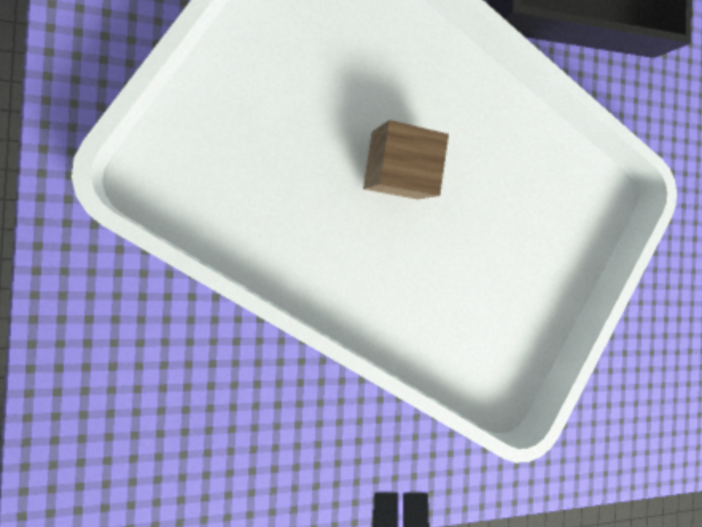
From where the picture was taken, the block seen at (x=406, y=161) is about 0.299 m away.
Seen from the camera, the tray seen at (x=292, y=152) lies at a depth of 0.320 m.
In this image, the depth of point (x=607, y=153) is roughly 0.369 m.
Judging by eye, point (x=250, y=462) is 0.328 m from the camera.
The straight-line distance between the block seen at (x=406, y=161) and the tray seen at (x=292, y=152) is 0.069 m.
